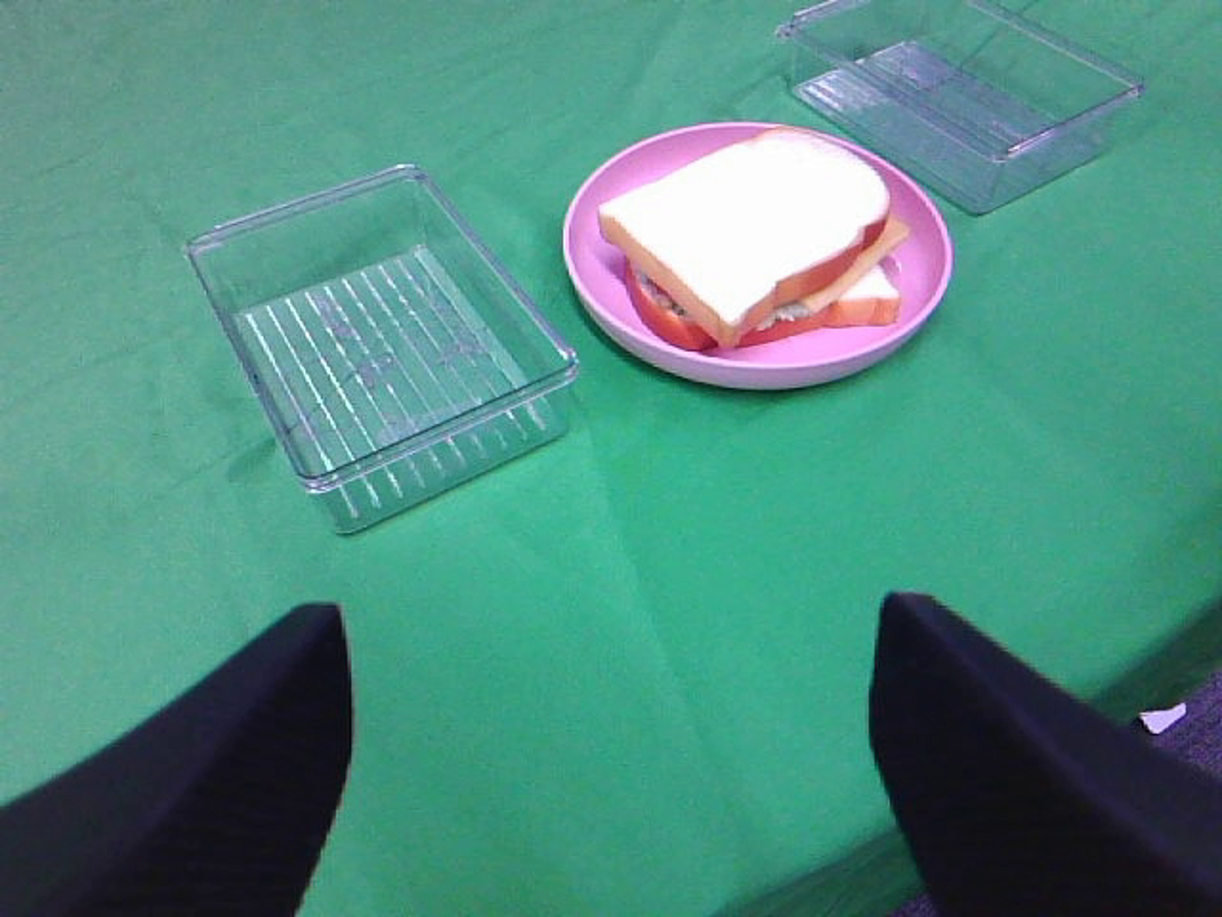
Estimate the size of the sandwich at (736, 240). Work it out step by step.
Actual span ≈ 14.3 cm
Endpoints: (626, 258), (892, 215)
Apparent span = √((892 - 626)² + (258 - 215)²) = 269 px
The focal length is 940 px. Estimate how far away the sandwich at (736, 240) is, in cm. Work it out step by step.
Depth = focal length · actual span / apparent span = 940 · 14.3 / 269 = 50.0 cm
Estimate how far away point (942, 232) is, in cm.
51.4
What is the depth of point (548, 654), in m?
0.388
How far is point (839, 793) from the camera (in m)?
0.351
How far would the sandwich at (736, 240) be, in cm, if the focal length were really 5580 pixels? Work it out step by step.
Depth = focal length · actual span / apparent span = 5580 · 14.3 / 269 = 296.6 cm
